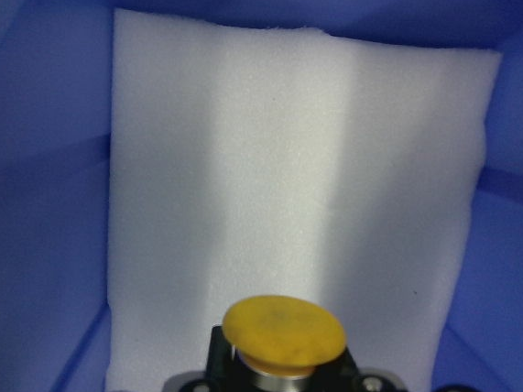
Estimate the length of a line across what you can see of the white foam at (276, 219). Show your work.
Actual size ~ 17.5 cm
Opposite edges: (111, 203), (464, 239)
Size in the image = sqrt((464 - 111)**2 + (239 - 203)**2) = 355 px
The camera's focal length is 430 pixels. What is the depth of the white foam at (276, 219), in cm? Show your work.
Distance from the camera = focal length * actual size / size in the image = 430 * 17.5 / 355 = 21.2 cm
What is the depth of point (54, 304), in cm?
16.0
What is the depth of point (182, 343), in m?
0.219
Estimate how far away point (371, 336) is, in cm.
22.3
